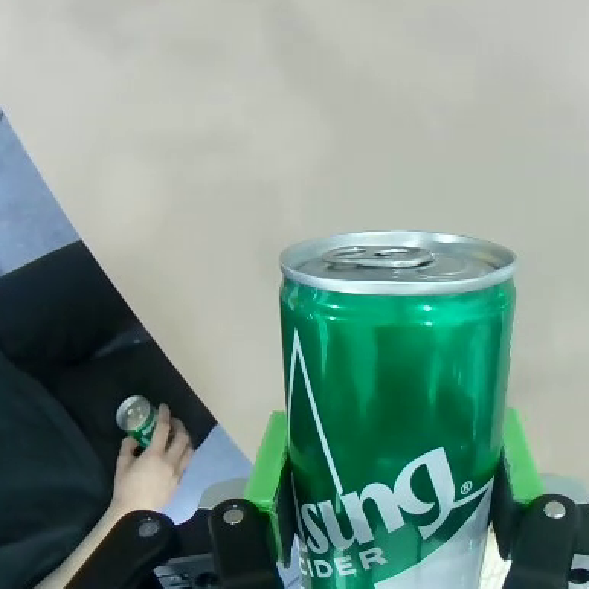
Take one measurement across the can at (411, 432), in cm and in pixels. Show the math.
True span ≈ 4.6 cm
Opposite edges: (289, 432), (501, 432)
Span in pixels = 501 − 289 = 212 px
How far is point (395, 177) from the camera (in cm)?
40.8
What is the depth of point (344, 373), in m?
0.105
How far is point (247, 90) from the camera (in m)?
0.407
